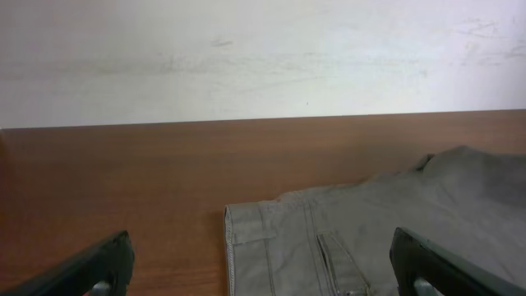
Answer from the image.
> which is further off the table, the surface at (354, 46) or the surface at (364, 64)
the surface at (354, 46)
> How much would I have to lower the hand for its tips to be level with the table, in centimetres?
18.0 centimetres
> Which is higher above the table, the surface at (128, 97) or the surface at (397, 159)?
the surface at (128, 97)
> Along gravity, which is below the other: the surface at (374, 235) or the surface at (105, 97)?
the surface at (374, 235)
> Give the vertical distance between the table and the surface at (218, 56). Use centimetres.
14.3 centimetres
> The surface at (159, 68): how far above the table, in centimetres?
12.2 centimetres
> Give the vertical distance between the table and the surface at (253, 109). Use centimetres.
2.2 centimetres
